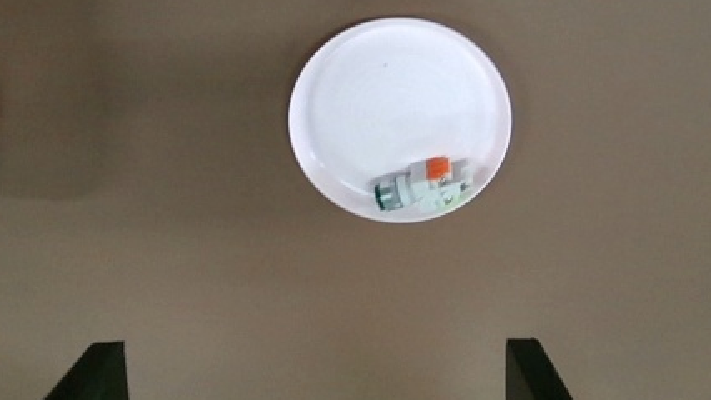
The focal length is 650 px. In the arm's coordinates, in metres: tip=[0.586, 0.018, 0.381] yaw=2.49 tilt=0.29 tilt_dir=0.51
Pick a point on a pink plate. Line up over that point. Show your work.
Pink plate: at (370, 90)
Where the gripper would land: (394, 17)
Offset right in the image ≈ -0.021 m
Offset up in the image ≈ -0.064 m
Image right, in the arm's axes = (cos(yaw), sin(yaw)) = (cos(2.49), sin(2.49)) = (-0.795, 0.606)
Image up, in the arm's axes = (-sin(yaw), cos(yaw)) = (-0.606, -0.795)
Move = offset right · image right + offset up · image up = -0.021 · (-0.795, 0.606) + (-0.064) · (-0.606, -0.795) = (0.055, 0.038) m
Target = tip + move = (0.586, 0.018) + (0.055, 0.038) = (0.641, 0.056) m
Length of the move = √(0.055² + 0.038²) = 0.067 m
Lined up before moving (within 0.02 m)? 0.067 ≥ 0.02, so no
